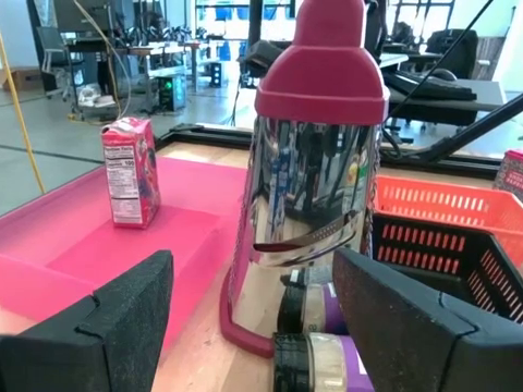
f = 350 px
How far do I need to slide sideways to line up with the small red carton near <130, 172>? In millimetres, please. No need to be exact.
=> 108 to the left
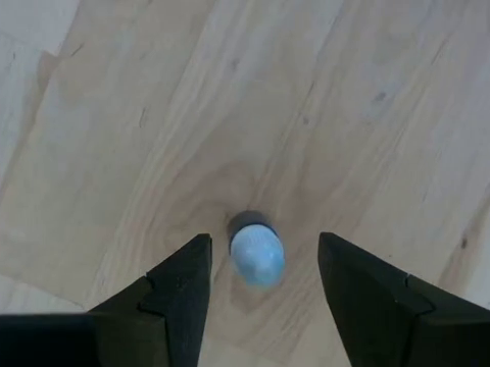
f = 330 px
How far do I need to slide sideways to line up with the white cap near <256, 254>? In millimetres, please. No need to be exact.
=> 2 to the left
